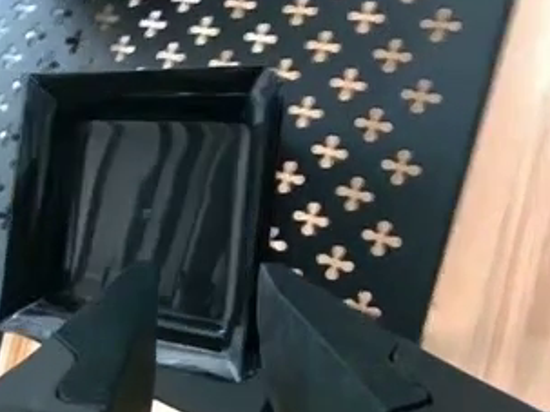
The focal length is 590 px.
Along the viewing axis, the point at (x=186, y=100) lies beyond the point at (x=117, y=391) by 72 mm.
Measured from the camera, the closer of the point at (x=451, y=267) and the point at (x=367, y=117) is the point at (x=367, y=117).
The point at (x=186, y=100) and the point at (x=249, y=135) are 17 mm apart.
The 3D distance between the point at (x=367, y=117) and the point at (x=523, y=106) comes to 146 mm.
